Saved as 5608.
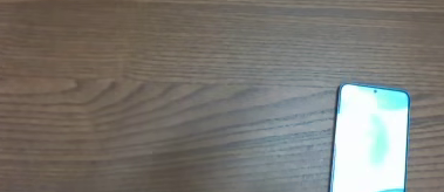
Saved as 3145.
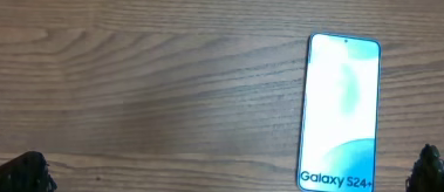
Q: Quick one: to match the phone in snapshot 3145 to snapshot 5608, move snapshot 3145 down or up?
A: down
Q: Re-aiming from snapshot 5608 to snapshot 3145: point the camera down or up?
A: down
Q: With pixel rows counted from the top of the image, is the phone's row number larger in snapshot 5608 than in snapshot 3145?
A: yes
